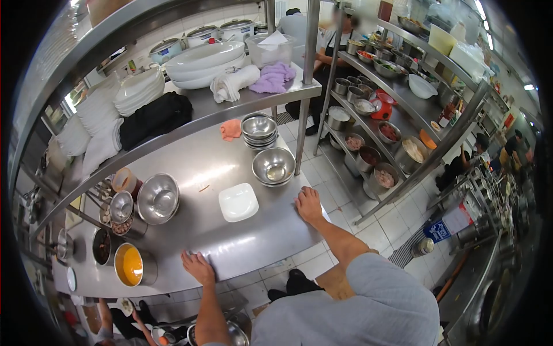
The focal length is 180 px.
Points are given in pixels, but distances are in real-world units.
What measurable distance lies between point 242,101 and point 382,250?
1.812m

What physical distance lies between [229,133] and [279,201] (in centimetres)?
47.6

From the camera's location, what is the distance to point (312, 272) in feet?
4.238

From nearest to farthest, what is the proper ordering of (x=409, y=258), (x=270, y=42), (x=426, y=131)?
(x=270, y=42)
(x=426, y=131)
(x=409, y=258)

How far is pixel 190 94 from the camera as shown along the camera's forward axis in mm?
422

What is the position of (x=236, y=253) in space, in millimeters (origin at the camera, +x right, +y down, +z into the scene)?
(-171, 318, 641)

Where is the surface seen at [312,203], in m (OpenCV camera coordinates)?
(0.128, 0.118, 0.669)

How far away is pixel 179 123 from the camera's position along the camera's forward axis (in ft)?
1.058

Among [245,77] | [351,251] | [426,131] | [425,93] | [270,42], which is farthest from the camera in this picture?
[425,93]

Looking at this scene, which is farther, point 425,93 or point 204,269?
point 425,93

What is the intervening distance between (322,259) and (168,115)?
1.363 metres

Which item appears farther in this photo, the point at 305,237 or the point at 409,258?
the point at 409,258

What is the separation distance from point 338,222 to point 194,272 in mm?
1372

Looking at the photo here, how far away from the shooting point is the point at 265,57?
16.17 inches

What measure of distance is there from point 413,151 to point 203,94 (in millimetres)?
1029

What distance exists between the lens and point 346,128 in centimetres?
148.6

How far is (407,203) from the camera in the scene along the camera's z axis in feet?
5.561

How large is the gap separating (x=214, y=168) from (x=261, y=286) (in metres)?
1.112

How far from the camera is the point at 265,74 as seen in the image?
0.371 meters

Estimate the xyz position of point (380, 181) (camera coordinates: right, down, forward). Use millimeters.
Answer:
(693, 59, 1073)

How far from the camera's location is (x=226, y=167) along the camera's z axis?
2.801 ft

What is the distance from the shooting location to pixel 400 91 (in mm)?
756
